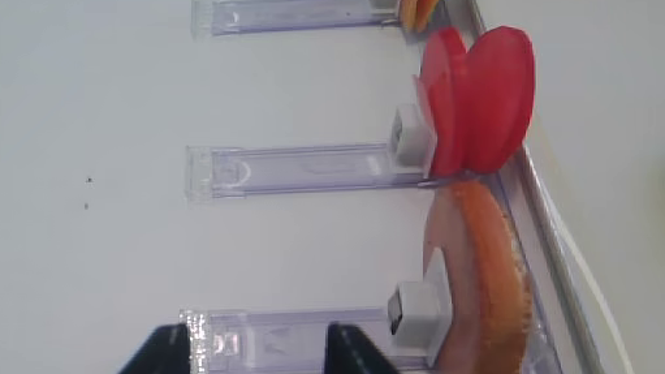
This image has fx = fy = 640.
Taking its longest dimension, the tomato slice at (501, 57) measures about 7.5 centimetres.
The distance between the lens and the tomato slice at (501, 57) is 33.1 centimetres.
